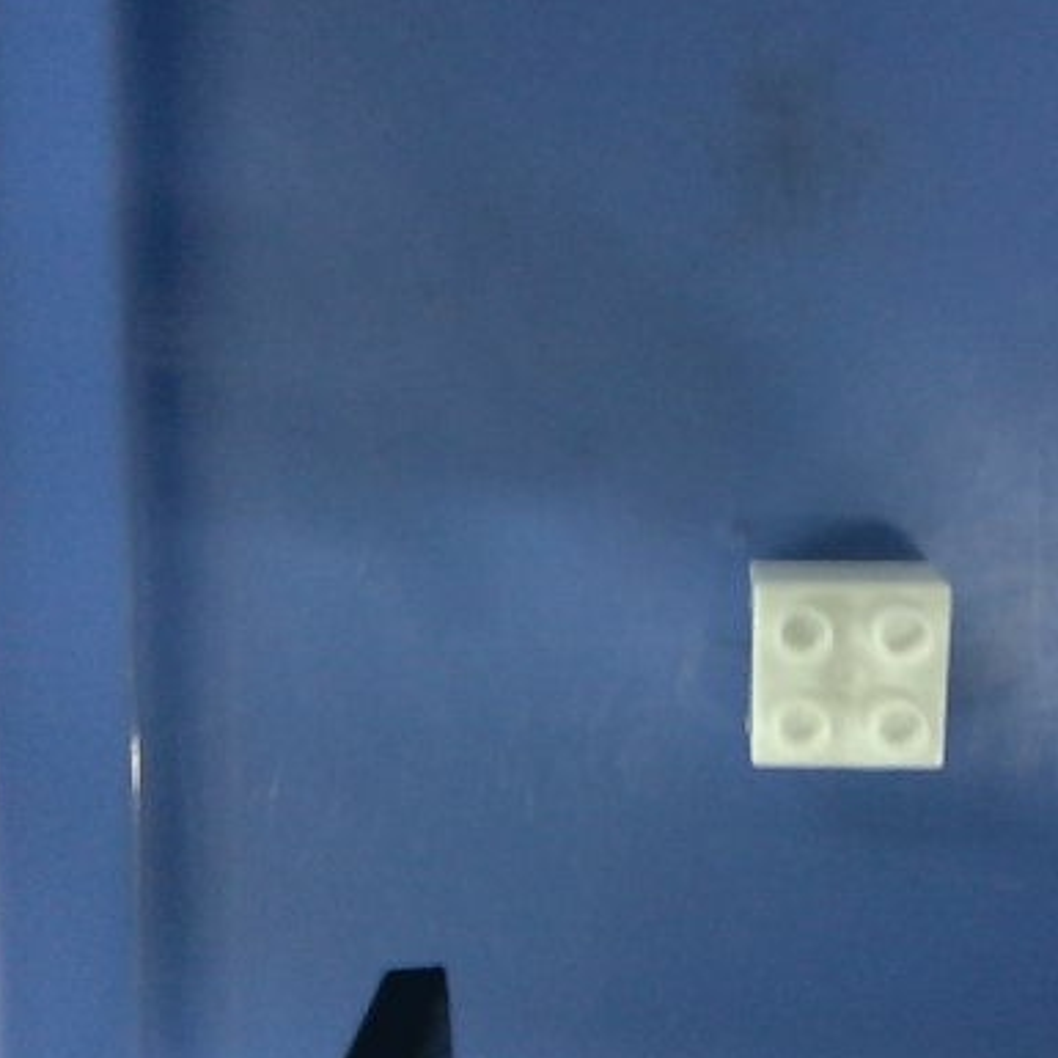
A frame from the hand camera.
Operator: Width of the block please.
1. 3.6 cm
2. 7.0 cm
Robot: 1
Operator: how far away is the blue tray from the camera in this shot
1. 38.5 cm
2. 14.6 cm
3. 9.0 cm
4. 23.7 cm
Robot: 4
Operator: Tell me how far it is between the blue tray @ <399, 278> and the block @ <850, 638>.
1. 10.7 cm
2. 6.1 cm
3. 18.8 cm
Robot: 1
